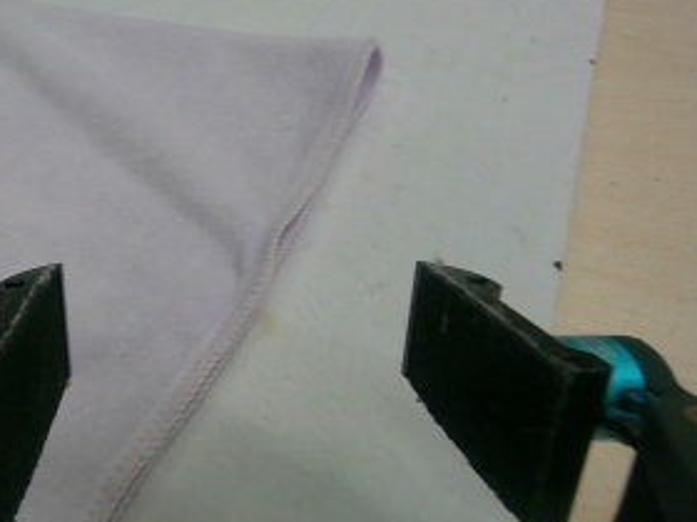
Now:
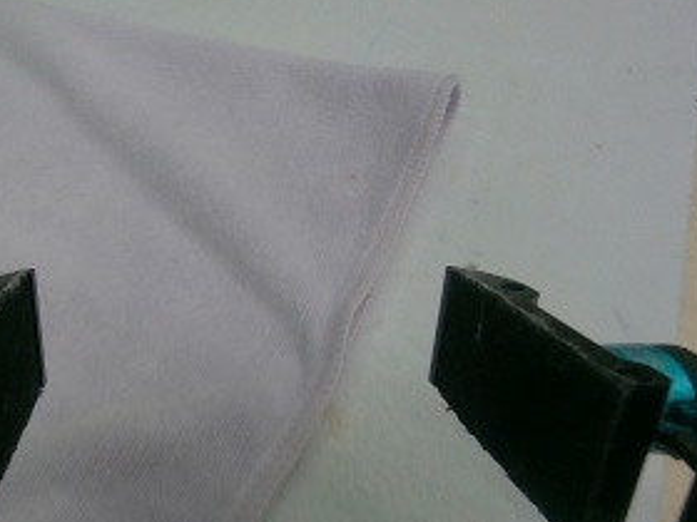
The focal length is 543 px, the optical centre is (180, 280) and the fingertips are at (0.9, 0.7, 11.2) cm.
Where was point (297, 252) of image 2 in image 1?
[235, 188]
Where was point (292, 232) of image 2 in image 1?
[231, 172]
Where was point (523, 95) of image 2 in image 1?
[440, 60]
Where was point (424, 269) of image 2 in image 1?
[350, 202]
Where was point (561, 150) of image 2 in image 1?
[472, 103]
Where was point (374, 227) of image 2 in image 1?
[303, 165]
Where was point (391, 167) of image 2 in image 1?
[319, 117]
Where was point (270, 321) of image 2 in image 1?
[209, 244]
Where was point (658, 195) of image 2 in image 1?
[554, 136]
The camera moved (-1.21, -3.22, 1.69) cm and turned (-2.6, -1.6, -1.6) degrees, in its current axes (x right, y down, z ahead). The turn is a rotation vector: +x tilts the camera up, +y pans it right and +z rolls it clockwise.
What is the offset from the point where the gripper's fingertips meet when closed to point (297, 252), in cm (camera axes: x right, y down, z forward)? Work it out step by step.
Same point in image 1: (235, 188)
Lens distortion: small
With the camera's turn undone = (235, 188) rotated by (2.6, 1.6, 1.6) degrees = (254, 164)
Parallax in y = 164 - 252 = -88 px
Pixels from centre = 164 - 280 = -116 px
Depth = (focal length × move down - pixels from centre × move ahead) / parallax = (543 × (-3.22) - (-116) × 1.69) / (-88) = (-1748.46 - (-196.04)) / (-88) = -1552.42 / (-88) = 17.6 cm
Right of the camera = (x - centre x) × depth / focal length = (297 - 180) × 17.6 / 543 = 3.8 cm
Down from the camera = (y - centre y) × depth / focal length = (252 - 280) × 17.6 / 543 = -0.9 cm
Offset = (right, down, depth) - fingertips = (3.8, -0.9, 17.6) - (0.9, 0.7, 11.2) = (2.9, -1.6, 6.4) cm
Between the fingers? no
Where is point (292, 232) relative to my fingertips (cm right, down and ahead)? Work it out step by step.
Same point in image 1: (231, 172)
Lens distortion: small
With the camera's turn undone = (231, 172) rotated by (2.6, 1.6, 1.6) degrees = (250, 147)
Parallax in y = 147 - 232 = -85 px
Pixels from centre = 147 - 280 = -133 px
Depth = (focal length × move down - pixels from centre × move ahead) / parallax = (543 × (-3.22) - (-133) × 1.69) / (-85) = (-1748.46 - (-224.77)) / (-85) = -1523.69 / (-85) = 17.9 cm
Right of the camera = (x - centre x) × depth / focal length = (292 - 180) × 17.9 / 543 = 3.7 cm
Down from the camera = (y - centre y) × depth / focal length = (232 - 280) × 17.9 / 543 = -1.6 cm
Offset = (right, down, depth) - fingertips = (3.7, -1.6, 17.9) - (0.9, 0.7, 11.2) = (2.8, -2.3, 6.7) cm
Between the fingers? no
